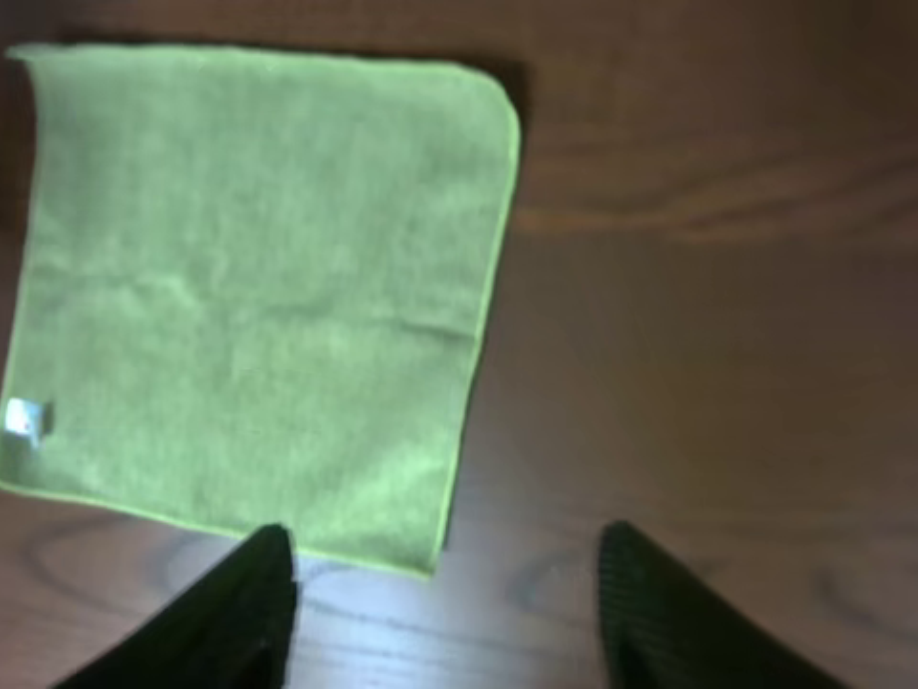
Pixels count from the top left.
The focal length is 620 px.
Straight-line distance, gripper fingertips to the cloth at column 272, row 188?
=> I'd put it at 12.8in.
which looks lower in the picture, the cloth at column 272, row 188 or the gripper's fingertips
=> The gripper's fingertips are lower in the picture.
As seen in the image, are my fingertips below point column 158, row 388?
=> Yes.
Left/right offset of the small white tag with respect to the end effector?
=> Roughly 10.9in to the left.
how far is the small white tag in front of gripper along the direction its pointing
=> 11.0in from the fingertips.
